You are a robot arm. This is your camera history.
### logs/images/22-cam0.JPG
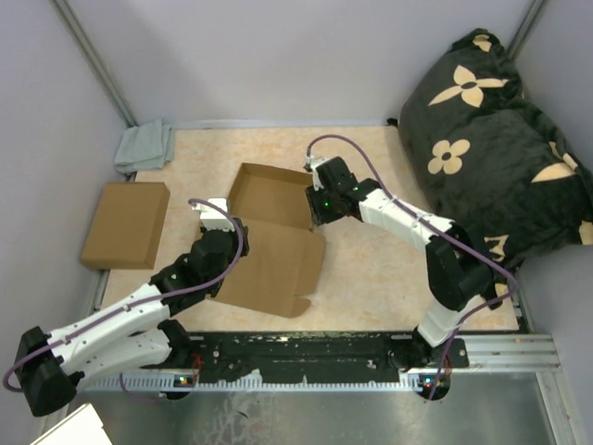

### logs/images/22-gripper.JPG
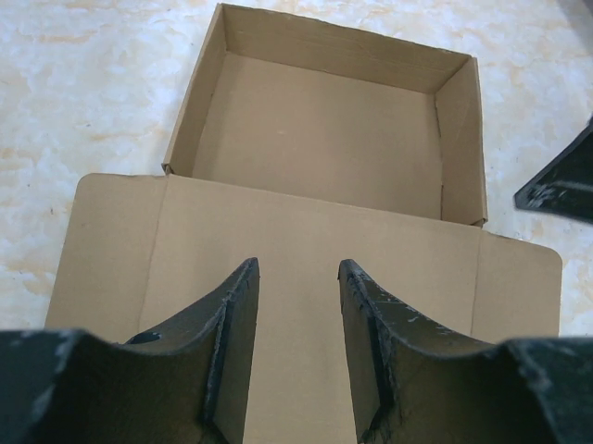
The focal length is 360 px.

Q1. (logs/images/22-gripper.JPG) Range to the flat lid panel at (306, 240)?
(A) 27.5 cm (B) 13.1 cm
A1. (A) 27.5 cm

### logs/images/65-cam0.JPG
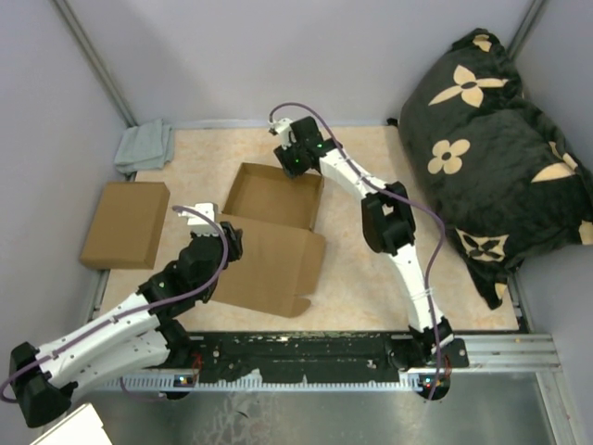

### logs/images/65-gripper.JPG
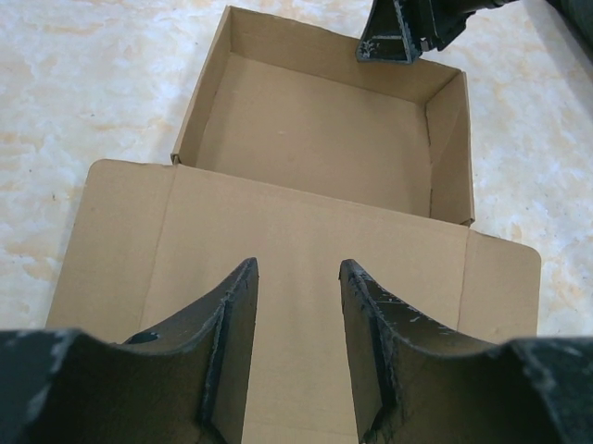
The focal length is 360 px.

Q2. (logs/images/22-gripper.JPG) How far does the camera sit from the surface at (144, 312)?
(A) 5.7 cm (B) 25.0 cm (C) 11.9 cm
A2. (B) 25.0 cm

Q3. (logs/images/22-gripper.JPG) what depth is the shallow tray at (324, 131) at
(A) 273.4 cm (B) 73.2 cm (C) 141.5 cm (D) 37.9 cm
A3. (D) 37.9 cm

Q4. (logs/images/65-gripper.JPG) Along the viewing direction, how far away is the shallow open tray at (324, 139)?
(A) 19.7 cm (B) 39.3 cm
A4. (B) 39.3 cm

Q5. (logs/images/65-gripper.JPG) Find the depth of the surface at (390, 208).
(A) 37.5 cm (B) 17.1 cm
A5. (A) 37.5 cm

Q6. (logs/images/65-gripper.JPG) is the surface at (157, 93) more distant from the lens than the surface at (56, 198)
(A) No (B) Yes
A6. (B) Yes

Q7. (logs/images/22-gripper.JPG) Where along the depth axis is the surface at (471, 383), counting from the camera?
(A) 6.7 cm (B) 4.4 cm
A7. (B) 4.4 cm

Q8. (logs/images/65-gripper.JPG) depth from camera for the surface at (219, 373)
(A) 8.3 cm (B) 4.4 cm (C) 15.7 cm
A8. (A) 8.3 cm

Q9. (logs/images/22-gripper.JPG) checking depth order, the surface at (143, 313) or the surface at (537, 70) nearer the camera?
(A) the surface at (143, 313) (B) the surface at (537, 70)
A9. (A) the surface at (143, 313)

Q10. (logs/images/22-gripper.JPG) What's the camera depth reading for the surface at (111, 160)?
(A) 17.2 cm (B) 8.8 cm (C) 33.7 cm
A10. (C) 33.7 cm

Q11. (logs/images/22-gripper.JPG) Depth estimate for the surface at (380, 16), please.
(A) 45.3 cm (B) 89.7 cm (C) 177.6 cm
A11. (A) 45.3 cm

